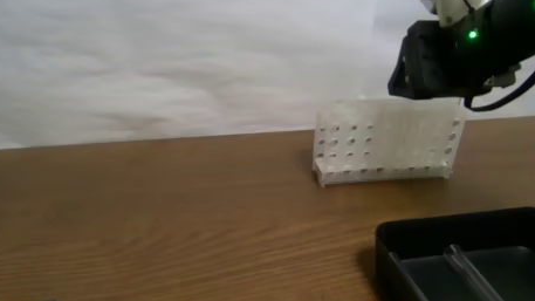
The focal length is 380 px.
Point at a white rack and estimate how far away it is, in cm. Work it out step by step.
Pixel: (386, 138)
Opposite edges: (313, 144), (461, 134)
Size in the image = sqrt((461 - 313)^2 + (144 - 134)^2) = 148 px
True size: about 19.1 cm
Distance from the camera = focal length * true size / size in the image = 380 * 19.1 / 148 = 49.0 cm
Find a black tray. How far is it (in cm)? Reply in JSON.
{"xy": [525, 271], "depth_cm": 34.9}
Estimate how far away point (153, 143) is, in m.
0.62
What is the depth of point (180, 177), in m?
0.52
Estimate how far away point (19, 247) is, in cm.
39.6
